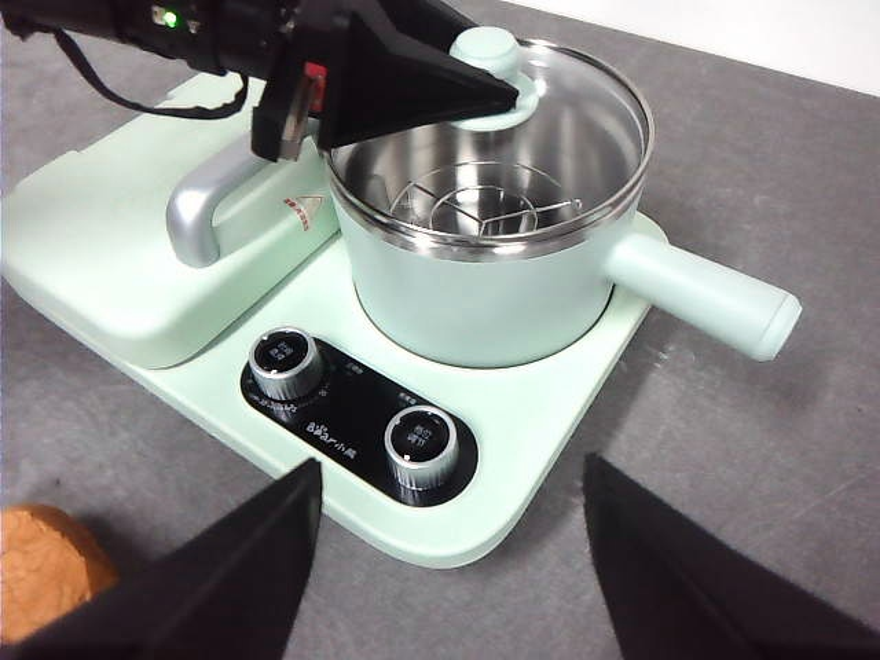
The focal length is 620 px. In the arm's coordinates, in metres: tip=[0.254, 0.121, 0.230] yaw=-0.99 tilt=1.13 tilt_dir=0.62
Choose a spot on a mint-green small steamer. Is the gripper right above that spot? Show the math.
Mint-green small steamer: at (469, 290)
Going straight down, the gripper lands: below the picture
Offset right in the picture ≈ 0.001 m
Offset up in the picture ≈ 0.140 m
Picture right, in the arm's axes = (cos(yaw), sin(yaw)) = (cos(-0.99), sin(-0.99)) = (0.549, -0.836)
Picture up, in the arm's axes = (-sin(yaw), cos(yaw)) = (0.836, 0.549)
Move = offset right * picture right + offset up * picture up = 0.001 * (0.549, -0.836) + 0.140 * (0.836, 0.549) = (0.118, 0.076) m
Goal = tip + move = (0.254, 0.121) + (0.118, 0.076) = (0.372, 0.197) m
Distance to move = sqrt(0.118^2 + 0.076^2) = 0.140 m
Lined up (within 0.02 m)? 0.140 >= 0.02, so no
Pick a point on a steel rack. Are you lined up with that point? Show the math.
Steel rack: at (475, 198)
Going straight down, the gripper lands: below the picture
Offset right in the picture ≈ 0.005 m
Offset up in the picture ≈ 0.243 m
Picture right, in the arm's axes = (cos(yaw), sin(yaw)) = (cos(-0.99), sin(-0.99)) = (0.549, -0.836)
Picture up, in the arm's axes = (-sin(yaw), cos(yaw)) = (0.836, 0.549)
Move = offset right * picture right + offset up * picture up = 0.005 * (0.549, -0.836) + 0.243 * (0.836, 0.549) = (0.206, 0.129) m
Goal = tip + move = (0.254, 0.121) + (0.206, 0.129) = (0.460, 0.250) m
Distance to move = sqrt(0.206^2 + 0.129^2) = 0.243 m
Lined up (within 0.02 m)? 0.243 >= 0.02, so no
